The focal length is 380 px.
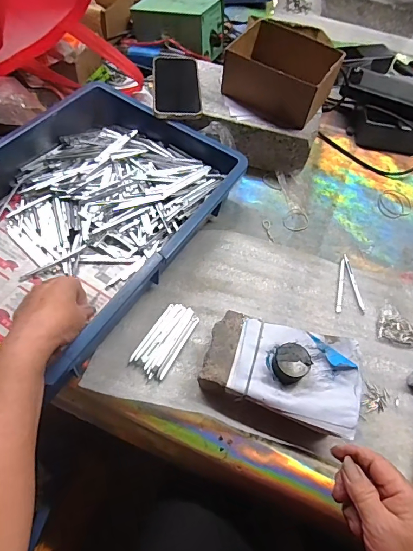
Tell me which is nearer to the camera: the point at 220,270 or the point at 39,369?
the point at 39,369

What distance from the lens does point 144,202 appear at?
0.522 metres

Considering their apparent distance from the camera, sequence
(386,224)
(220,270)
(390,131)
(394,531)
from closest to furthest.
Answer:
(394,531)
(220,270)
(386,224)
(390,131)

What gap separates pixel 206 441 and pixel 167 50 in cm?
65.9

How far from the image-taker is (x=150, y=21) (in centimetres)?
69.8

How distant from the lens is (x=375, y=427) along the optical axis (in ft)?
1.411

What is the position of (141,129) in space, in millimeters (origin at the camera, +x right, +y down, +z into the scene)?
(-103, -229, 596)

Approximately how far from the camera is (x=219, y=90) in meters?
0.601

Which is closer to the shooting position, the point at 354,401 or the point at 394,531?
the point at 394,531

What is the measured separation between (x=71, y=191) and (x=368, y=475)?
483 millimetres

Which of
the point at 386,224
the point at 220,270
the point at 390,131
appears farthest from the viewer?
the point at 390,131

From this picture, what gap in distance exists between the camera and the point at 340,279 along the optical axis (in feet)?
1.743

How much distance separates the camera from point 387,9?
0.844m

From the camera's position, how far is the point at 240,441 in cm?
41.2

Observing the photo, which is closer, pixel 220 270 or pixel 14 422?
pixel 14 422

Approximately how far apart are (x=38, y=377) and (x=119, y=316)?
5.99 inches

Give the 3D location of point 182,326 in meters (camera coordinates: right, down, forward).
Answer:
(-0.030, 0.063, 0.467)

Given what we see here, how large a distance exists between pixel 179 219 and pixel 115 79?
377 mm

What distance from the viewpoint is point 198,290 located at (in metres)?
0.502

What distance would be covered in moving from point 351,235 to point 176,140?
0.303 meters

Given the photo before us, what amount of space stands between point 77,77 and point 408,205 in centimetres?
61.1

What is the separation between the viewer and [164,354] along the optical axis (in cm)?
44.6

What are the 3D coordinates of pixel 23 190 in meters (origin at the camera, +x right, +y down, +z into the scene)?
(-0.263, -0.122, 0.542)
